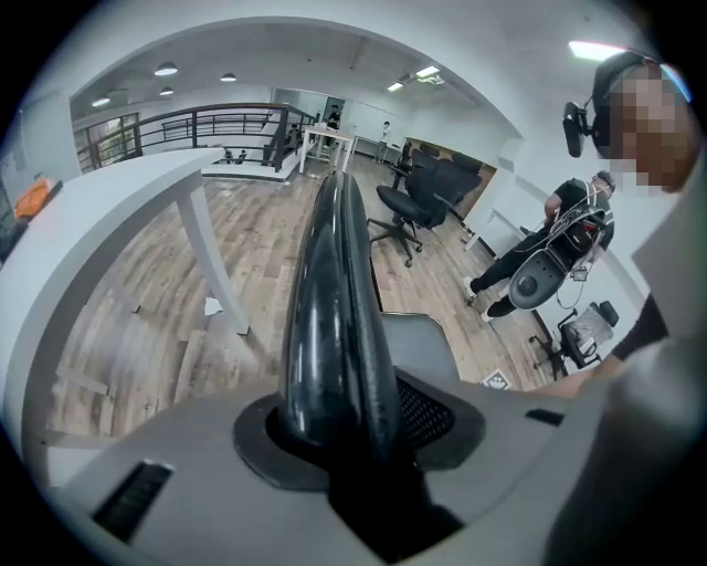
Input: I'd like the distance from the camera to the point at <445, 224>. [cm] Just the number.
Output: 274.6
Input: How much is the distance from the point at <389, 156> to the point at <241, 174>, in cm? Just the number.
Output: 570.6
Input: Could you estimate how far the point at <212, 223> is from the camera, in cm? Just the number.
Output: 113.9
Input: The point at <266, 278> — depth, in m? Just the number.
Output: 0.977
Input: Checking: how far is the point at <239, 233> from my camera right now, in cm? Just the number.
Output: 115.4
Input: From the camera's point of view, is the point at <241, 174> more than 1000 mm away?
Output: Yes
